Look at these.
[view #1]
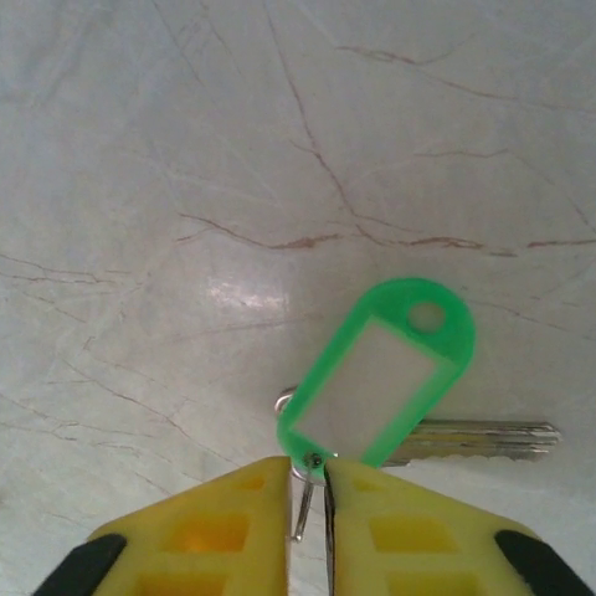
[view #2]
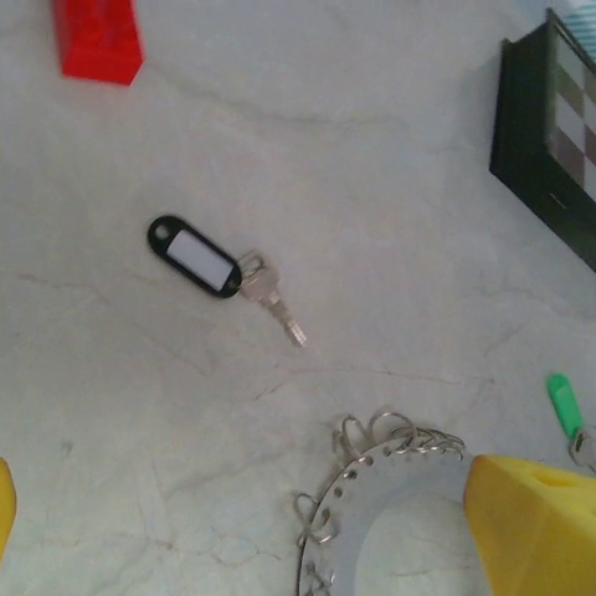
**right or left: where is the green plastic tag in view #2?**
right

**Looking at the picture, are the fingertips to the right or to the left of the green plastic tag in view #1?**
left

